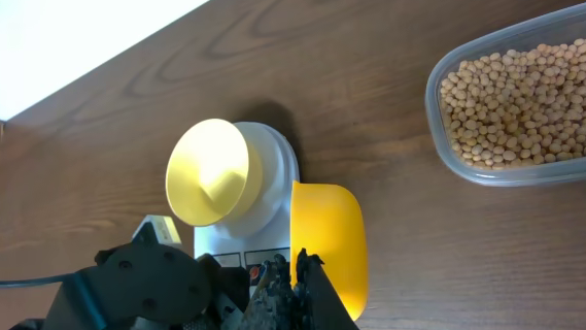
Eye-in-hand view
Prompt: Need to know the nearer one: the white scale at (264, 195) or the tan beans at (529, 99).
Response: tan beans

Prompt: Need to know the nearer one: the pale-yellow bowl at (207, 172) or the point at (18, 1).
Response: pale-yellow bowl at (207, 172)

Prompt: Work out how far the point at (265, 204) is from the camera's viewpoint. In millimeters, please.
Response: 365

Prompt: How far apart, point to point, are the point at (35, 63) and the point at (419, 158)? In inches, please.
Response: 29.9

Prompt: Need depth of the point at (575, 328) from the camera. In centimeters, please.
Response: 25.6

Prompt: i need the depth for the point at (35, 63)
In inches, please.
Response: 26.2

